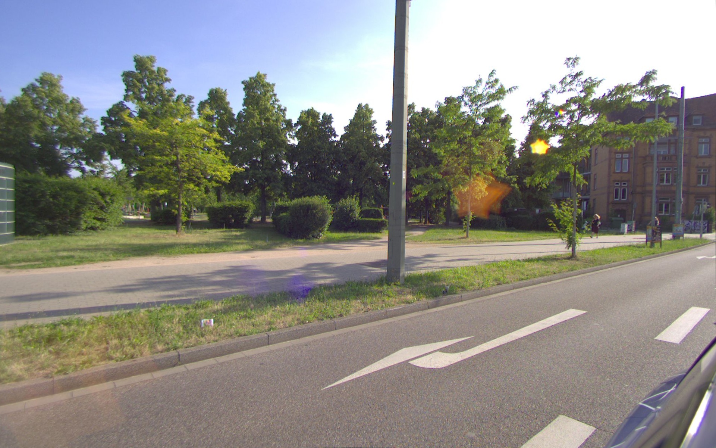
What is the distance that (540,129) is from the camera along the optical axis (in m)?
13.8

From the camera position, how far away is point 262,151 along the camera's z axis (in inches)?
1319

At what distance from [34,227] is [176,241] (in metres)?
6.90

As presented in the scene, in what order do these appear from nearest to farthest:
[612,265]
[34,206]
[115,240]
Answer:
[612,265]
[115,240]
[34,206]

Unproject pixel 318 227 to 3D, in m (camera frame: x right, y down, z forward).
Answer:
(-1.77, 0.38, 18.69)

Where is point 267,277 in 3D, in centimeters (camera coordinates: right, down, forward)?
(-187, 121, 809)

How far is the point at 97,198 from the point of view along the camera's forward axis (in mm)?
19829

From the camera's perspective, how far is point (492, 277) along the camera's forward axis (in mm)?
8786

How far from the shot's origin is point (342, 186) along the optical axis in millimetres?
43121

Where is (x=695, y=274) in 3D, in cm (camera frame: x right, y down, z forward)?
(974, 151, 1054)

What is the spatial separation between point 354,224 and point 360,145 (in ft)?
41.0

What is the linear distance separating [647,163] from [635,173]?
169 cm

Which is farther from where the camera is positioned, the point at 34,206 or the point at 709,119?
the point at 709,119

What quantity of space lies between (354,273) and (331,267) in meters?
0.96

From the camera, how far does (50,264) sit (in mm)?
8849

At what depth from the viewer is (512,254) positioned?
13784mm

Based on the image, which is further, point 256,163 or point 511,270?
point 256,163

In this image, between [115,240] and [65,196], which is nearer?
[115,240]

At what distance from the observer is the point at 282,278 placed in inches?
315

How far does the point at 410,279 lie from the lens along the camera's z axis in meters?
8.26

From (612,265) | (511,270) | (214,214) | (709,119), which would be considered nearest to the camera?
(511,270)

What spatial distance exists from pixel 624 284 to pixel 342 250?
327 inches

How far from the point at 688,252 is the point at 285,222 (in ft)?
67.0
